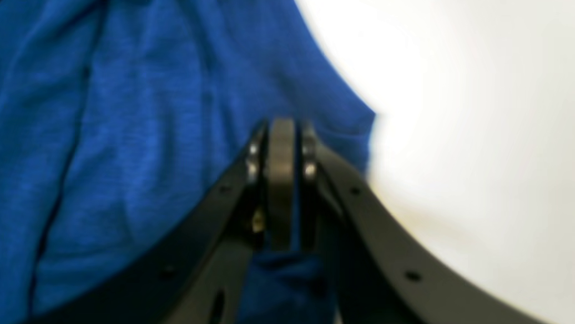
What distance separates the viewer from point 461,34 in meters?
0.181

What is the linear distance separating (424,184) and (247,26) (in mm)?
133

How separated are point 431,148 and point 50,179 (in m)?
0.203

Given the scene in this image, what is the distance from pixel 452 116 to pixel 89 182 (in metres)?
0.201

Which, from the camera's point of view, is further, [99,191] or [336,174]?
[99,191]

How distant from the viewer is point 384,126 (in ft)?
0.585

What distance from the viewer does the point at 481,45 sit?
0.182 meters

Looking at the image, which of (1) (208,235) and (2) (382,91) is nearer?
(1) (208,235)

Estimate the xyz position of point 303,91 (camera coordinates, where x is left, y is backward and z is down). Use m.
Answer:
(-0.008, -0.156, -0.036)

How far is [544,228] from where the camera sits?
0.187 m

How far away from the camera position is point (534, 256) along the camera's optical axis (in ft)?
0.614

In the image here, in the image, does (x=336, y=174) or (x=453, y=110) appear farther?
(x=453, y=110)

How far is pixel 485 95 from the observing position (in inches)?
7.18

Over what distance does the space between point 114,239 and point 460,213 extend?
0.193 m

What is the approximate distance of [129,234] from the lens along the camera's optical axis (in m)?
0.147

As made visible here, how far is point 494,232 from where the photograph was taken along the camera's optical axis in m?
0.185

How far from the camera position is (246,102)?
0.152 m

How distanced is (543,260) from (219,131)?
8.37 inches

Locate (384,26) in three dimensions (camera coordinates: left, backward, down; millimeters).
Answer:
(-56, -177, -79)

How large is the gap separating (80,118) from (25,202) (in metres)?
0.047

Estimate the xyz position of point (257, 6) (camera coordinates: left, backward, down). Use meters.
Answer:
(0.015, -0.158, -0.080)
